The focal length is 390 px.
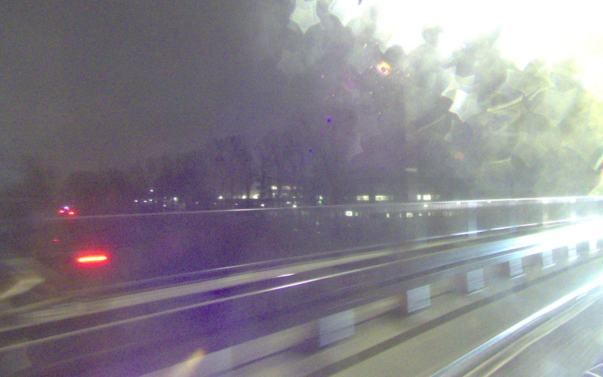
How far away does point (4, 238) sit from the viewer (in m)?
3.07

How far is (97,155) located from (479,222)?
33.4 feet

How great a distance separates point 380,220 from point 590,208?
41.9 feet

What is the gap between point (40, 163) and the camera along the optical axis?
3.31 m

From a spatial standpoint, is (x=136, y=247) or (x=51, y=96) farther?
(x=136, y=247)

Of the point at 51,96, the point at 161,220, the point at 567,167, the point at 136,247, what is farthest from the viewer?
the point at 136,247

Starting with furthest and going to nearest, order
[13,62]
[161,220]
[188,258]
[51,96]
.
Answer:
[188,258]
[161,220]
[51,96]
[13,62]

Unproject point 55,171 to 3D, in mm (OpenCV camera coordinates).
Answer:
(-2166, -142, 3333)

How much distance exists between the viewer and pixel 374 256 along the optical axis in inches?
2415

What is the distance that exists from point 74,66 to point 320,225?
187 inches

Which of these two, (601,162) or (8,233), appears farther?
(601,162)

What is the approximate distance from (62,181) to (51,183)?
9cm

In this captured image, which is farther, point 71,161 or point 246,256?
point 246,256

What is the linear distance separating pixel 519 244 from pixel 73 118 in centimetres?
575

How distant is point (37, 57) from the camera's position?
3146 mm

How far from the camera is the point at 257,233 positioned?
6.14 m

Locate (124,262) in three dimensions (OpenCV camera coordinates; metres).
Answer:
(-26.91, 10.82, 58.29)

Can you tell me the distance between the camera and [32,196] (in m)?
3.22

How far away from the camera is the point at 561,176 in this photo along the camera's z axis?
68.5 m

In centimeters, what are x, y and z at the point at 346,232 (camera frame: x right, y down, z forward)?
(86, 81, 744)

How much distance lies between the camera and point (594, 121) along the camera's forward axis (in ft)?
268

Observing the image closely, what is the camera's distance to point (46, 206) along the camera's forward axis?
3.27m

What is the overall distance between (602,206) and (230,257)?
1981 inches
